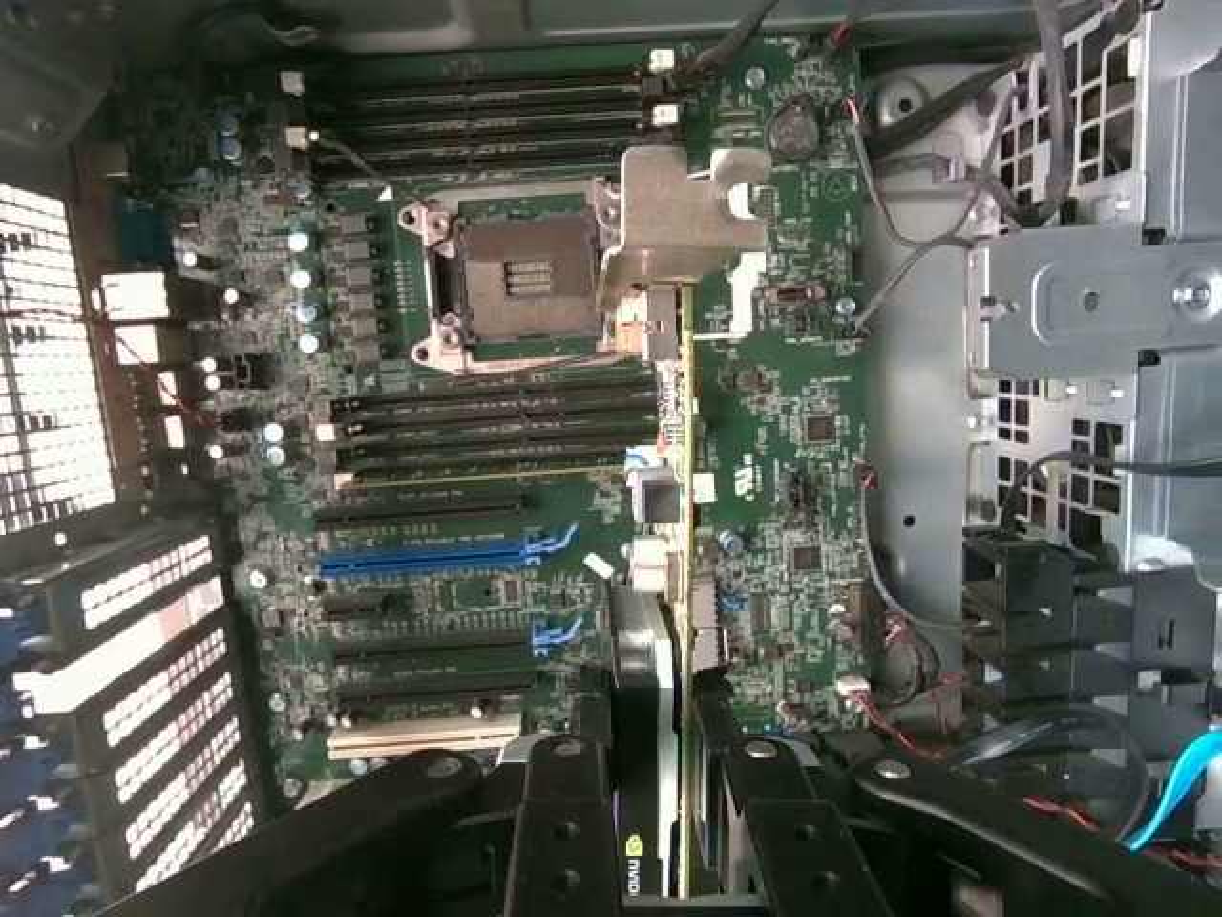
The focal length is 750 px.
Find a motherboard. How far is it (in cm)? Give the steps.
Pixel: (468, 434)
Edges: (187, 437), (864, 402)
Apparent size = sqrt((864 - 187)**2 + (437 - 402)**2) = 678 px
Real size ~ 29.0 cm
Distance = focal length * real size / apparent size = 750 * 29.0 / 678 = 32.1 cm
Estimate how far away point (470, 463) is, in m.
0.32
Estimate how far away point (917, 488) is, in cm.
35.2
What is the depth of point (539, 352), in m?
0.32
